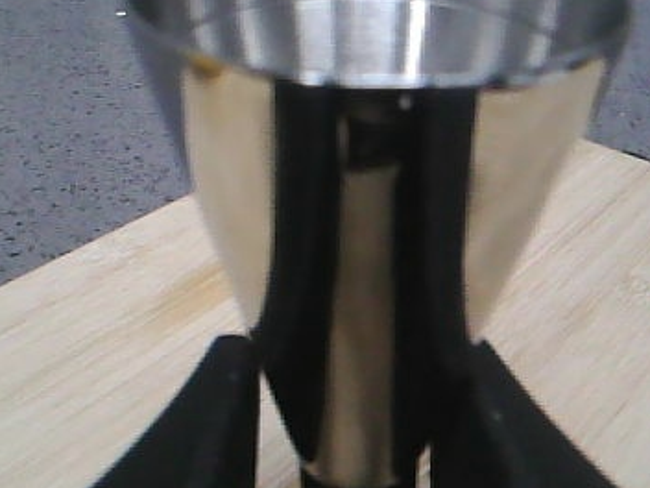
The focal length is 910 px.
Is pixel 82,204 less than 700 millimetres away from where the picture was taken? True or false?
True.
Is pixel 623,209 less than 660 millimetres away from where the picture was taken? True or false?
True.
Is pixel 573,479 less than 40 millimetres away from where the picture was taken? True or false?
False.
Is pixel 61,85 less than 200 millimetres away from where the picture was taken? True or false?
False.
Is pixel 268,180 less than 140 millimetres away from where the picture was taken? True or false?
True.
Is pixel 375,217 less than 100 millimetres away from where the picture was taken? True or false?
True.
